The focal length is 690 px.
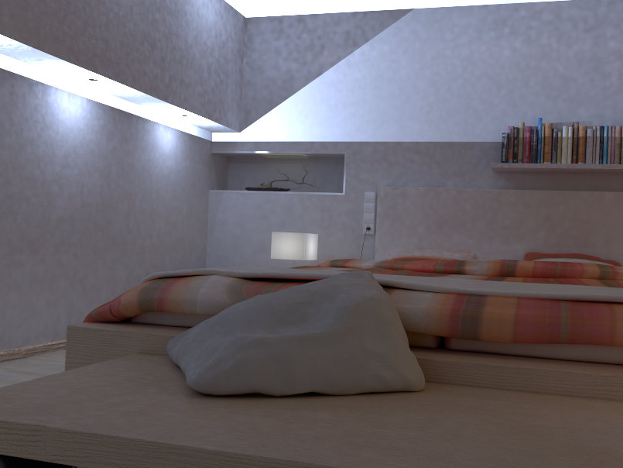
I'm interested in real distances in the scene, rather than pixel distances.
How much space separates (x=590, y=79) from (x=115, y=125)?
2.89 metres

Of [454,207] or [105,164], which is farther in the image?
[454,207]

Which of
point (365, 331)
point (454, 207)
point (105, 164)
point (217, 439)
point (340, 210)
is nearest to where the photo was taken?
point (217, 439)

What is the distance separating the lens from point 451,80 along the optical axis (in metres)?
4.52

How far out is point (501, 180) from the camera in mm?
4404

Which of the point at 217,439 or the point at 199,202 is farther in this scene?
the point at 199,202

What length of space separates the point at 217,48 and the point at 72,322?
204 cm

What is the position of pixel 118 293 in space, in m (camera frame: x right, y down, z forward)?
(-1.12, 0.34, 4.00)

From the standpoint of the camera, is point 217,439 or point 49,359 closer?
point 217,439

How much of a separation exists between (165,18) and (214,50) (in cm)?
64

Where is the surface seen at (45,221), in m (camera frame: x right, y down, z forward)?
(-1.30, -0.06, 3.39)

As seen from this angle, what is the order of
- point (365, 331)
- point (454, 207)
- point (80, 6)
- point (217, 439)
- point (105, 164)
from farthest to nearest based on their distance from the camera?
point (454, 207)
point (105, 164)
point (80, 6)
point (365, 331)
point (217, 439)

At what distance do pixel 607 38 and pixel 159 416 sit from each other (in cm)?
403

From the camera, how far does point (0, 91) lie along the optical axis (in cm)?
309

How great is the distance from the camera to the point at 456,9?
4.52m

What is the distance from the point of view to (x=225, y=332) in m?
1.46

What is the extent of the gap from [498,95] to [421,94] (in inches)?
19.9

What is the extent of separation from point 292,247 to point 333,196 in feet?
2.16

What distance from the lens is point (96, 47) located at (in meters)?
3.36

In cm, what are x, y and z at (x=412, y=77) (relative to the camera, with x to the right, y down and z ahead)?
(68, -105, 461)

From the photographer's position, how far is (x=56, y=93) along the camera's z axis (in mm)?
3434

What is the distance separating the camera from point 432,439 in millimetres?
1061

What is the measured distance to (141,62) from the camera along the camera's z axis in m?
3.74
